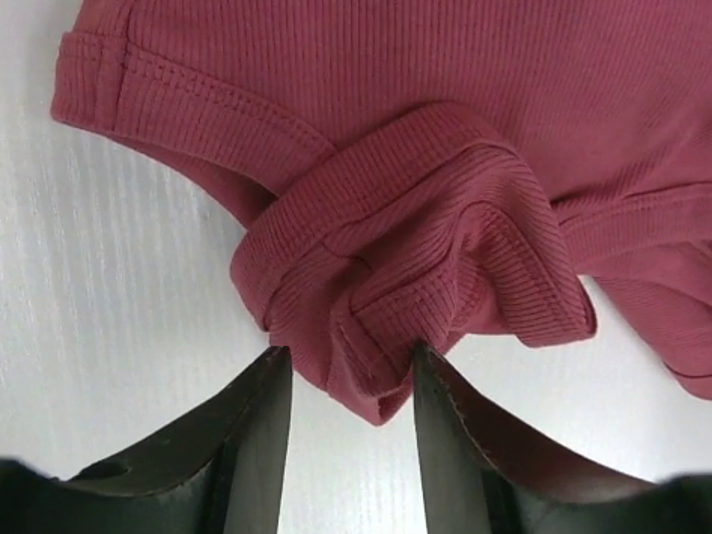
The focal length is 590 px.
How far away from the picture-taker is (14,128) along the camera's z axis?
0.497 feet

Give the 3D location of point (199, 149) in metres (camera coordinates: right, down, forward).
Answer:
(-0.038, -0.028, 0.143)

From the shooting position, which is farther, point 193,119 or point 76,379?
point 76,379

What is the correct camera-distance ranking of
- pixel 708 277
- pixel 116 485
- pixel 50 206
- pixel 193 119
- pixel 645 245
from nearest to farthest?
pixel 116 485 < pixel 193 119 < pixel 50 206 < pixel 645 245 < pixel 708 277

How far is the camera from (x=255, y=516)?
0.098 meters

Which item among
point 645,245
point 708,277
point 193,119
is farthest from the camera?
point 708,277

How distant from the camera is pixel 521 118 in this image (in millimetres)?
161

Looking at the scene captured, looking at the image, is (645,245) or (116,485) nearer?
(116,485)

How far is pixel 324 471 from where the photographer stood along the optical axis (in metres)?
0.210

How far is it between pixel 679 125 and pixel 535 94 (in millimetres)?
51

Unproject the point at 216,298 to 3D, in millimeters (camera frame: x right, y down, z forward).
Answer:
(-43, 10, 181)

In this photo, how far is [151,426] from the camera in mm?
185

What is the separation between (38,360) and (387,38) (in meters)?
0.132

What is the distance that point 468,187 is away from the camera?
5.64 inches

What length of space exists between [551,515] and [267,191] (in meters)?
0.129

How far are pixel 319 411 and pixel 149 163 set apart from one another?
0.326ft

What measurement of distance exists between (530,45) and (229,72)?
0.243 ft

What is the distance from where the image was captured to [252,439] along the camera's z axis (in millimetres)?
94

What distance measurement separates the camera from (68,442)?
0.177 metres

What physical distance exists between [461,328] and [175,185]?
9.2cm

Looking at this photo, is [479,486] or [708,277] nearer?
[479,486]

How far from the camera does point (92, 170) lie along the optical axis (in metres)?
0.160

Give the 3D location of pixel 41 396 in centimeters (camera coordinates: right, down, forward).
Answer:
(-9.4, 3.8, 17.1)
